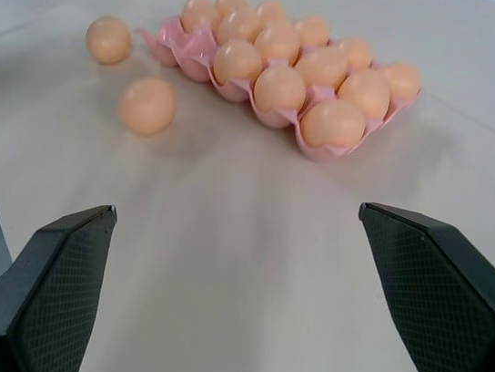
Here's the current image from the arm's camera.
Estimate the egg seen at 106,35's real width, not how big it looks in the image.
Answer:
~4.0 cm
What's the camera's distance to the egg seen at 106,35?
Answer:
~32.1 cm
